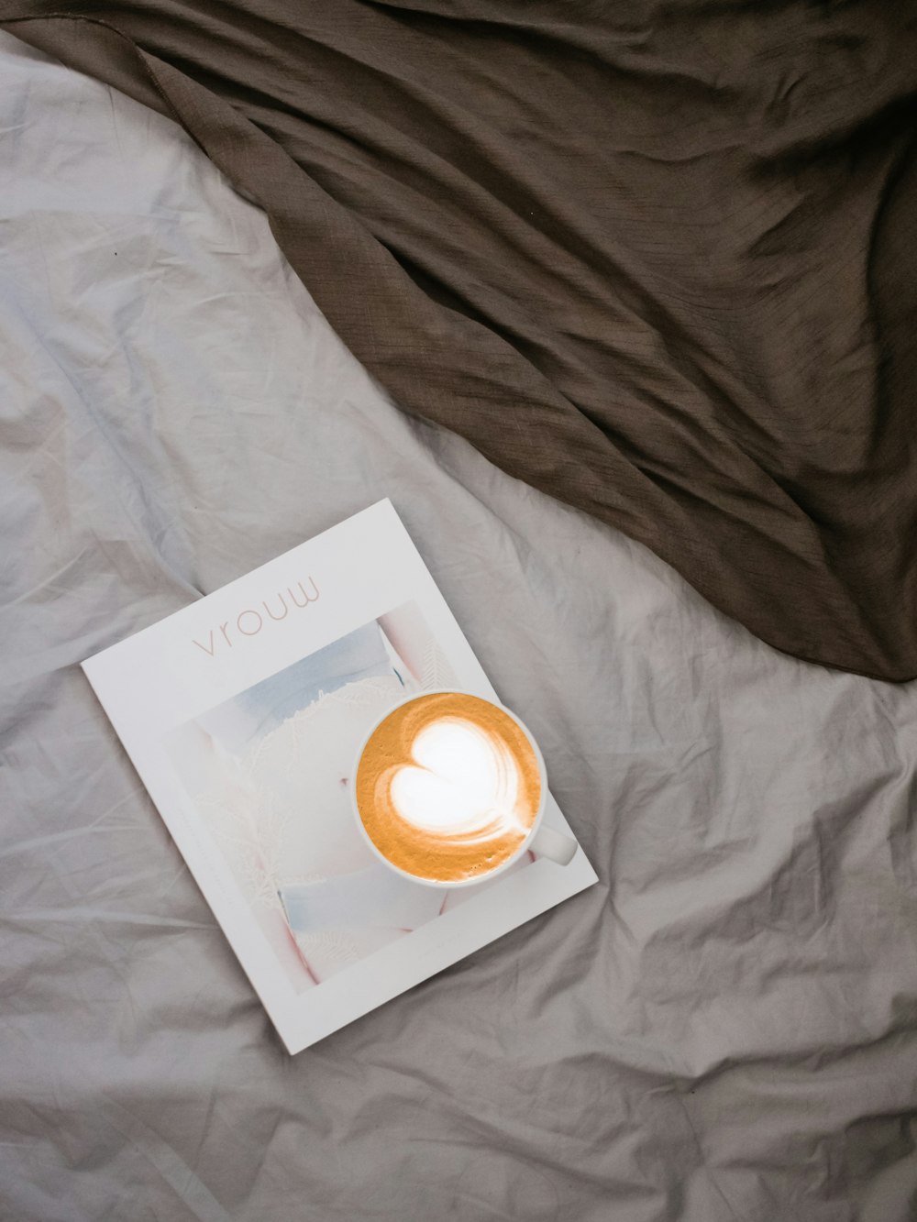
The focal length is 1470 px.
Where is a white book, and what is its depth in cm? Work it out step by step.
Position in the image: (289, 764)
Opposite edges: (259, 568), (372, 1008)
Apparent size = sqrt((372 - 259)^2 + (1008 - 568)^2) = 454 px
Physical size: about 25.6 cm
Distance = focal length * physical size / apparent size = 1470 * 25.6 / 454 = 82.9 cm
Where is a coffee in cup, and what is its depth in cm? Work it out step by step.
Position in the image: (449, 787)
Opposite edges: (436, 692), (461, 883)
Apparent size = sqrt((461 - 436)^2 + (883 - 692)^2) = 193 px
Physical size: about 10.1 cm
Distance = focal length * physical size / apparent size = 1470 * 10.1 / 193 = 76.9 cm
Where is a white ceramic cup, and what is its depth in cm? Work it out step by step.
Position in the image: (532, 840)
Opposite edges: (361, 749), (571, 859)
Apparent size = sqrt((571 - 361)^2 + (859 - 749)^2) = 237 px
Physical size: about 12.4 cm
Distance = focal length * physical size / apparent size = 1470 * 12.4 / 237 = 76.9 cm
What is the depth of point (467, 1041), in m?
0.820
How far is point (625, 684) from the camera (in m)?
0.846
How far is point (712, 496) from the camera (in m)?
0.855
